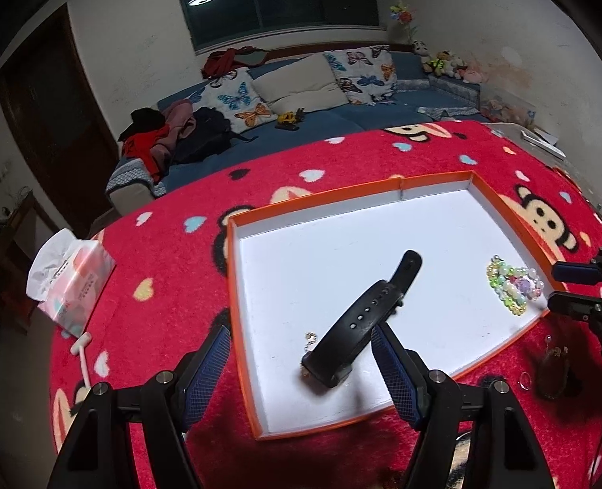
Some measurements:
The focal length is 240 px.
How much is the distance from the orange-rimmed tray at column 321, row 198 to the point at column 165, row 381? Answer: 20.7 cm
How much is the distance from the point at column 343, row 387 to the black watch at column 359, row 324? Answer: 5.9 cm
How much is the distance from the point at column 327, row 267 to the point at column 379, row 330? Answer: 11.2 cm
How much is the distance from the point at column 458, row 182 to the point at column 455, row 161? Answer: 8.7 cm
Let me know the depth of the orange-rimmed tray at column 321, row 198. Answer: 23.7 cm
Which is nearer to us in this shot, the point at column 468, row 236 or the black watch at column 359, row 324? Answer: The black watch at column 359, row 324
So how far away from us is the point at column 455, row 161 in this picture? Answer: 30.9 cm
Which lies at the greater depth: the point at column 327, row 267 or the point at column 343, row 387? Answer: The point at column 327, row 267
